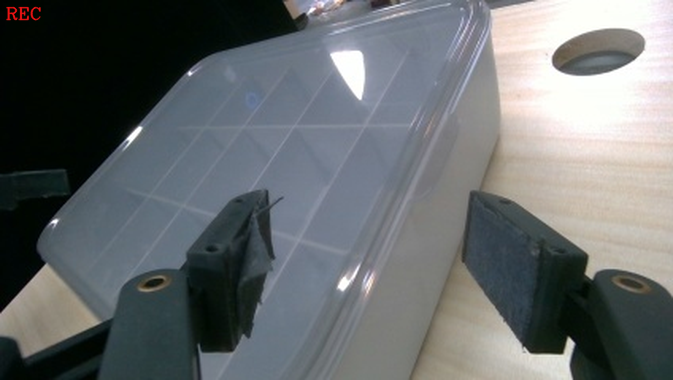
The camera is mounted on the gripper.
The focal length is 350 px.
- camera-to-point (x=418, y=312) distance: 16.4 centimetres
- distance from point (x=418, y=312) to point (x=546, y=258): 10.5 centimetres
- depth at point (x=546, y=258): 6.9 centimetres
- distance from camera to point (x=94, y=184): 30.3 centimetres
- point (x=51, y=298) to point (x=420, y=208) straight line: 43.1 centimetres
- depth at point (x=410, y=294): 15.5 centimetres
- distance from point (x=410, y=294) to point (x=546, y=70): 20.5 centimetres
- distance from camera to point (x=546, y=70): 25.0 centimetres
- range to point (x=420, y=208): 15.1 centimetres
